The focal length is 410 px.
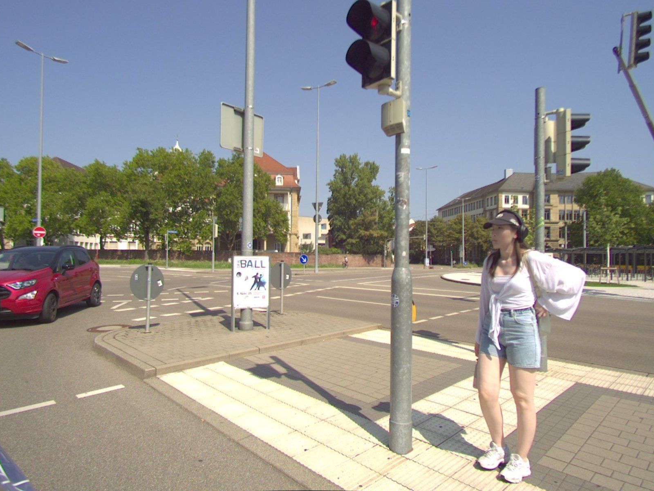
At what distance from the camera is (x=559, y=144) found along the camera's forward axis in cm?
543

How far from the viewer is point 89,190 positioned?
68.0 metres

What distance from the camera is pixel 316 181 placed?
88.7 ft

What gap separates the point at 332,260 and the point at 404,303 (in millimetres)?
60401

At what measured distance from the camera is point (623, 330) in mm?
8063

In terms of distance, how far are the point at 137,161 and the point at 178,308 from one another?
5980cm

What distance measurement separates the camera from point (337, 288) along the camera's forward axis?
16.8 metres

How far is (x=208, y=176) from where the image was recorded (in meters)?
64.2

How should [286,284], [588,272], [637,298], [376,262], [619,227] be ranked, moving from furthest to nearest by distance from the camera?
[376,262] > [619,227] > [637,298] > [286,284] > [588,272]

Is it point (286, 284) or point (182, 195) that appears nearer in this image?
point (286, 284)

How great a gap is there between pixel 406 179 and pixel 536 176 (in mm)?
3095

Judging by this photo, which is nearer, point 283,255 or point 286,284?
point 286,284

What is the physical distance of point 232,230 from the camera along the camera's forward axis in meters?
66.3

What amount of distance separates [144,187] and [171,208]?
10.9 meters

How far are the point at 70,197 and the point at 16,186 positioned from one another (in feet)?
34.5

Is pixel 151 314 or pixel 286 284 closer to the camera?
pixel 286 284

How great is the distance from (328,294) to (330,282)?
609 cm

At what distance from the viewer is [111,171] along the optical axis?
65732mm

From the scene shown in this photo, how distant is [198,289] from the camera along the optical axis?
1639 cm

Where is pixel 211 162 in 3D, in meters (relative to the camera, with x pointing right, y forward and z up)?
(-19.58, 68.13, 13.57)

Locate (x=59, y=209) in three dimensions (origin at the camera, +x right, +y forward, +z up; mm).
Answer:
(-42639, 63287, 5512)

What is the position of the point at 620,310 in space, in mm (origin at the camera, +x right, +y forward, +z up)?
(7372, 10555, -1589)

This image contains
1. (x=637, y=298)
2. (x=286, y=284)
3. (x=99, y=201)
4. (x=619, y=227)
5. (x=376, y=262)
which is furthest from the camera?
(x=376, y=262)
